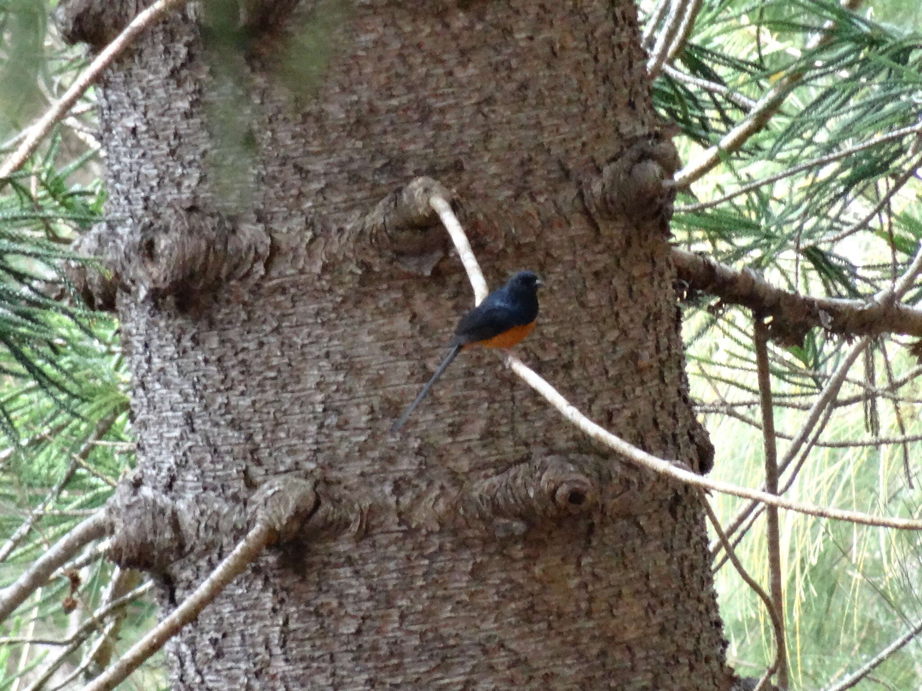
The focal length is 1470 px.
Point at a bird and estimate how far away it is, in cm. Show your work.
Pixel: (490, 326)
Edges: (391, 428), (539, 278)
Span in the image = √((539 - 391)² + (428 - 278)²) = 211 px
Physical span ≈ 22.0 cm
Distance = focal length × physical span / span in the image = 1470 × 22.0 / 211 = 153.3 cm
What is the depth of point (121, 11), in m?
1.64
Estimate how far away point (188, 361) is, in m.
1.60
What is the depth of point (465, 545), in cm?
153.5
